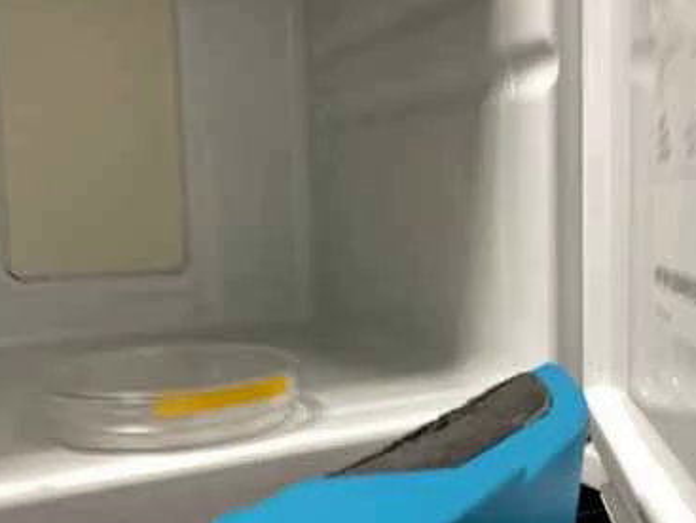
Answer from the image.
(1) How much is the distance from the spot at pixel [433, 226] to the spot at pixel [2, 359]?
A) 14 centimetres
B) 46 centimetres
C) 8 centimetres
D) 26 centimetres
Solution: D
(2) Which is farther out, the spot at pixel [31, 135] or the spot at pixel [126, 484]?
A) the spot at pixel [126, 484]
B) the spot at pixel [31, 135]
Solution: B
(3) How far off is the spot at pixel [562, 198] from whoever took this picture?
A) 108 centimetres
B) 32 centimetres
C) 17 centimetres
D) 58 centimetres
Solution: B
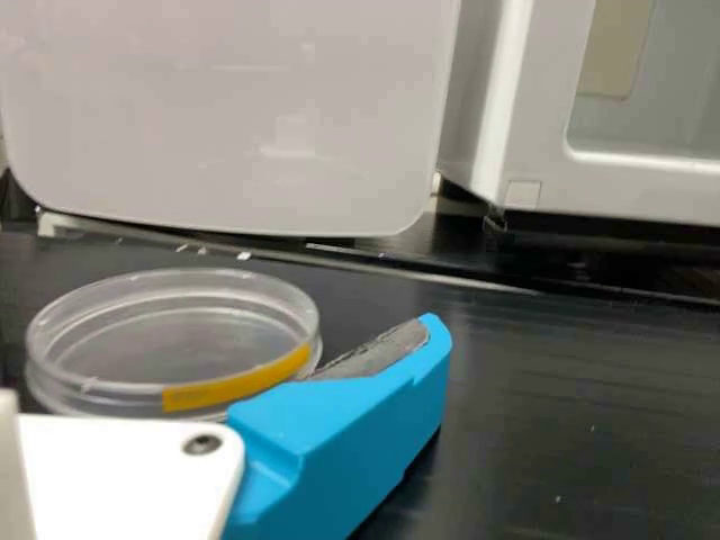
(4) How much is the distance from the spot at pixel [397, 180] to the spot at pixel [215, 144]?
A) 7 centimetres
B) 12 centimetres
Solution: B
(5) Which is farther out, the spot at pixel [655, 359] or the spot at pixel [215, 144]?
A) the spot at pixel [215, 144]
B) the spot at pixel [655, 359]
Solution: A
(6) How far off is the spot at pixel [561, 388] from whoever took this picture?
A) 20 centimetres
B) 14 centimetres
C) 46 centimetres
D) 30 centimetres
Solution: A
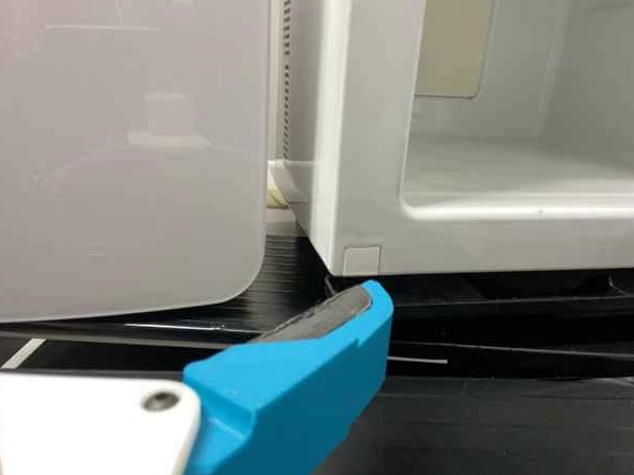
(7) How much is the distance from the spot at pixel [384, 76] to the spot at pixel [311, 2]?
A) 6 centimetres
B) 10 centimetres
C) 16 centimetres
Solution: A
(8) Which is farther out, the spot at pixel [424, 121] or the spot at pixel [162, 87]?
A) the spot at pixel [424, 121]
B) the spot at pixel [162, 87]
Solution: A
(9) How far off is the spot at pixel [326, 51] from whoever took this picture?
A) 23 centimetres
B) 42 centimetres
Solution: A
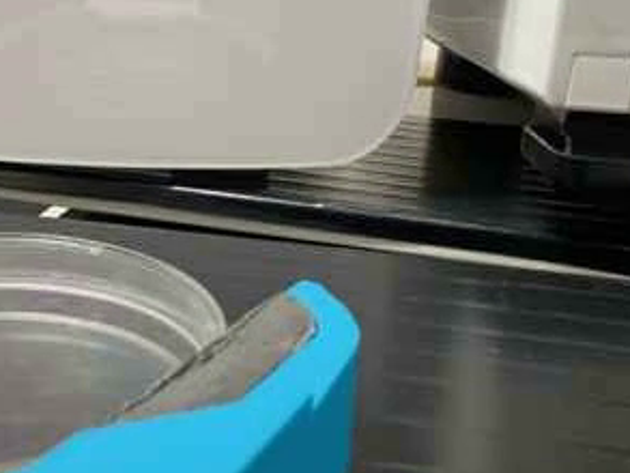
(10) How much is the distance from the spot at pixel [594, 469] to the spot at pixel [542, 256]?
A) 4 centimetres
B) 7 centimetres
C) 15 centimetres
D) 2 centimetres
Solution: C
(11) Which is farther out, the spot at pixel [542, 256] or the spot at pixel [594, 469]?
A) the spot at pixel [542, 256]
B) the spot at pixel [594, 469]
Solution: A
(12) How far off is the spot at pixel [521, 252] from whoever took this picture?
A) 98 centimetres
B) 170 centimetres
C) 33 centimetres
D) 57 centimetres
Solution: C
